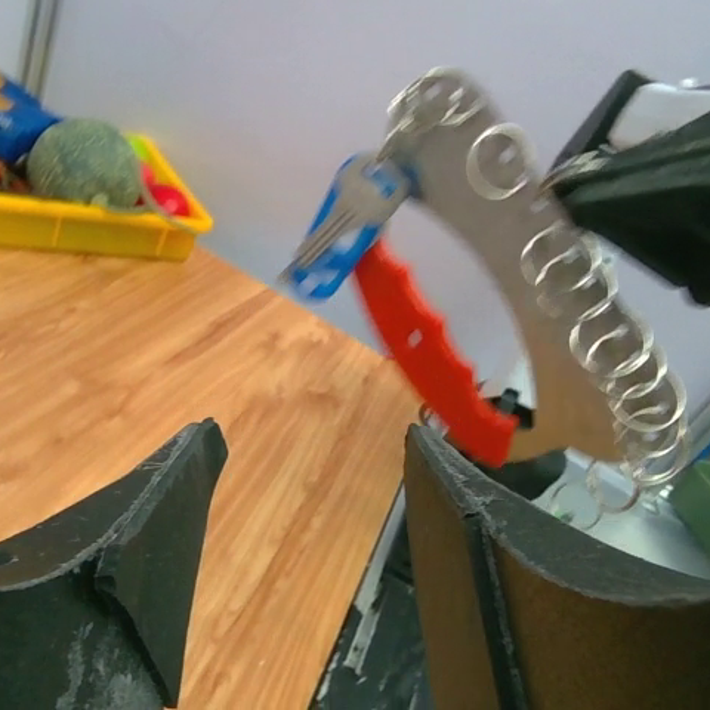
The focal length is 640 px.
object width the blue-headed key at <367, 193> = 2cm.
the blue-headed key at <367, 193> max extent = 6cm.
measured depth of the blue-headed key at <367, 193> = 22cm.
